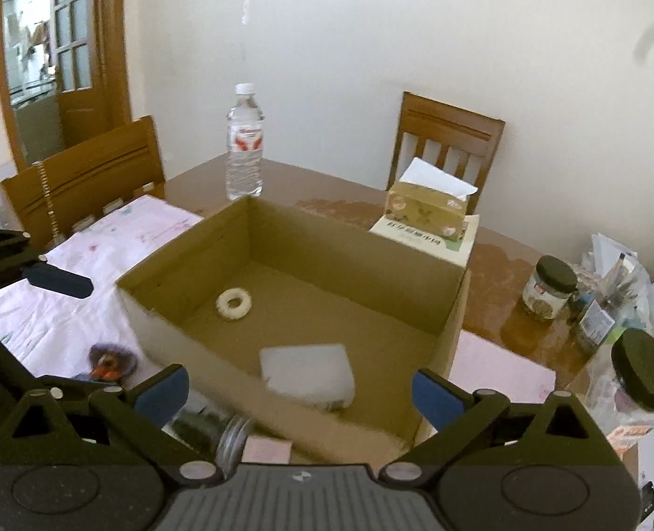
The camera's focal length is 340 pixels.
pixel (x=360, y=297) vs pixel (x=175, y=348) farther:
Pixel (x=360, y=297)
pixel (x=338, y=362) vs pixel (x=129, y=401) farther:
Pixel (x=338, y=362)
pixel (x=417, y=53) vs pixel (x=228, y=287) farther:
Pixel (x=417, y=53)
